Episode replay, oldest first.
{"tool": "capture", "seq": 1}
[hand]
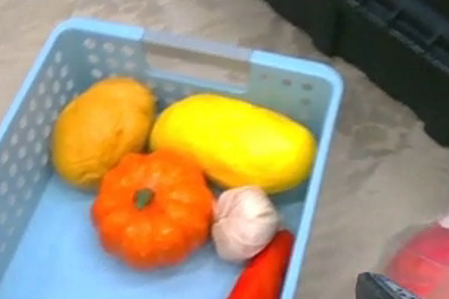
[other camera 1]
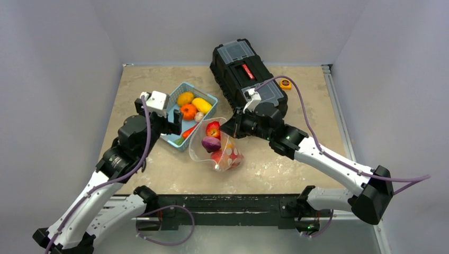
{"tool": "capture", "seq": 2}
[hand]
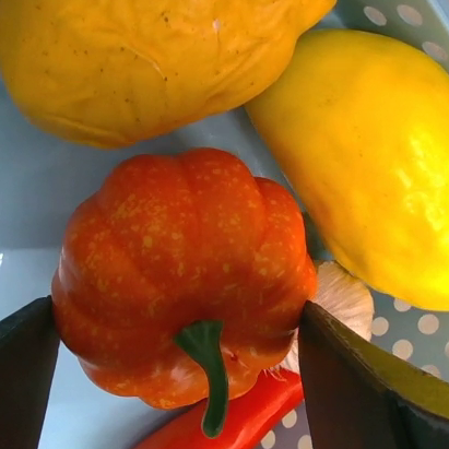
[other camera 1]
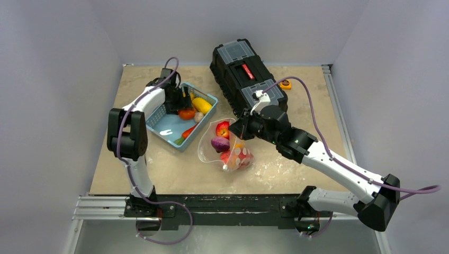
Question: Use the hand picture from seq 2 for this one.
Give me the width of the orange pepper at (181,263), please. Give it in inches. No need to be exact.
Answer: Best guess: 3 inches.

